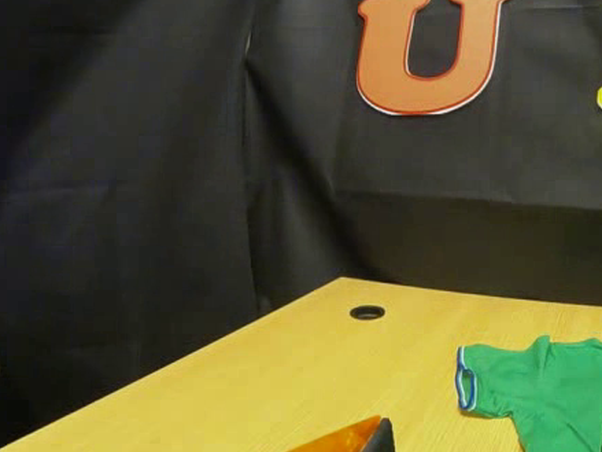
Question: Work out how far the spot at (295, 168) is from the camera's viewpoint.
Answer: Somewhere near 0.851 m.

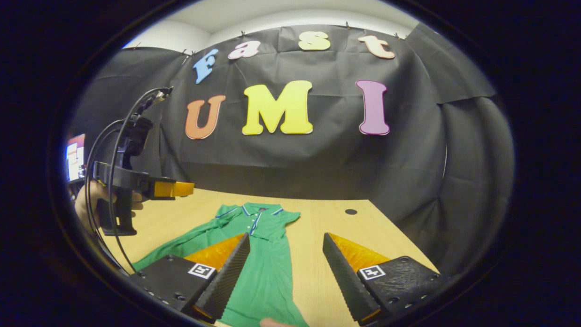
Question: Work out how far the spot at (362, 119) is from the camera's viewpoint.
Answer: Somewhere near 0.586 m.

